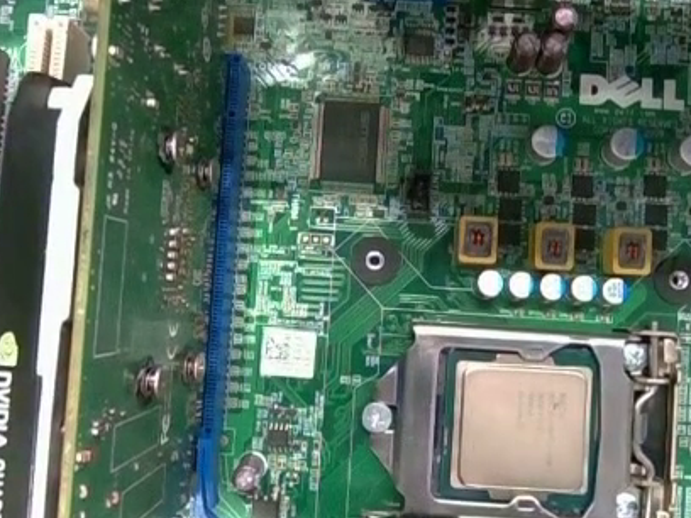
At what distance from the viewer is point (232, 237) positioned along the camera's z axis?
6.47 inches

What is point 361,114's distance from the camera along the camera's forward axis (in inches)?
6.61

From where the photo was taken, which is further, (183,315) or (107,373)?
(183,315)

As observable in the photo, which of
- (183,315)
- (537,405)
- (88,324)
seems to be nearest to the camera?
(88,324)

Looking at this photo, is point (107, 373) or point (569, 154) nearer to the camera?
point (107, 373)

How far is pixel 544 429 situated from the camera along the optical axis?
0.16m

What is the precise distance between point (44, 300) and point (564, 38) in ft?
0.41

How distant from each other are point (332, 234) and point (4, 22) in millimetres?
100

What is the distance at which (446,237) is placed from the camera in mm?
165

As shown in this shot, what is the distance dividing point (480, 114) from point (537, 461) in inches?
3.37

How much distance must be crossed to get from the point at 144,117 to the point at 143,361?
0.04 m

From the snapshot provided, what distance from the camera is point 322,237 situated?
6.55 inches

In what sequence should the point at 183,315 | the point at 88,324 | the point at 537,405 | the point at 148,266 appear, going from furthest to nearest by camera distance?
the point at 537,405 → the point at 183,315 → the point at 148,266 → the point at 88,324

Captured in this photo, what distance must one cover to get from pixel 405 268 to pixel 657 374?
0.07 m

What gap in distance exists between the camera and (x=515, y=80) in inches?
6.56

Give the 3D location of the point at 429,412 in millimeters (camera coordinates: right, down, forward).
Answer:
(20, 37, 158)

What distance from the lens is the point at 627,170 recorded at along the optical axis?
164mm

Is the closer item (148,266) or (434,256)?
(148,266)

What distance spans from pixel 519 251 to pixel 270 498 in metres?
0.09

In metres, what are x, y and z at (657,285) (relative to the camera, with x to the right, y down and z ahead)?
(0.077, 0.006, 0.161)

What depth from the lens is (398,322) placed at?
16.4 centimetres

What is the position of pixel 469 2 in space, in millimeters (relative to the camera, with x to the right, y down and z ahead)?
(32, -65, 169)

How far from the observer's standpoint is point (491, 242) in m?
0.16
